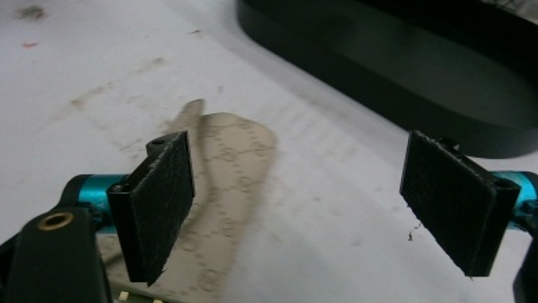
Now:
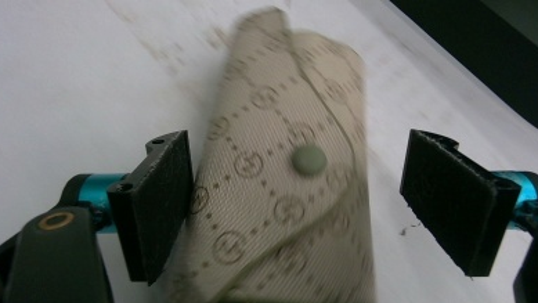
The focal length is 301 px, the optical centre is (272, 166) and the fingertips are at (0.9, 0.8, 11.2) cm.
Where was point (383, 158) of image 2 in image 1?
[296, 192]
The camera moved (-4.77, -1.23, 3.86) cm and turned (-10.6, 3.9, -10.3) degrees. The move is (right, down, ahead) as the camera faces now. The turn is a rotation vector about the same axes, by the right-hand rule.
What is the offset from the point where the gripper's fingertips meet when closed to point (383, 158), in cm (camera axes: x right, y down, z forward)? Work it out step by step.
Match in image 1: (296, 192)
Lens distortion: small
Without the rotation = (296, 192) rotated by (10.6, -3.9, 10.3) degrees = (275, 138)
Shift in x = 275 - 383 = -108 px
Pixels from centre = 275 - 272 = 3 px
Depth = (focal length * move right - pixels from centre * move ahead) / shift = (301 * (-4.77) - 3 * 3.86) / (-108) = (-1435.77 - 11.58) / (-108) = -1447.35 / (-108) = 13.4 cm
Right of the camera = (x - centre x) * depth / focal length = (383 - 272) * 13.4 / 301 = 4.9 cm
Down from the camera = (y - centre y) * depth / focal length = (158 - 166) * 13.4 / 301 = -0.4 cm
Offset = (right, down, depth) - fingertips = (4.9, -0.4, 13.4) - (0.9, 0.8, 11.2) = (4.0, -1.2, 2.2) cm
Between the fingers? no
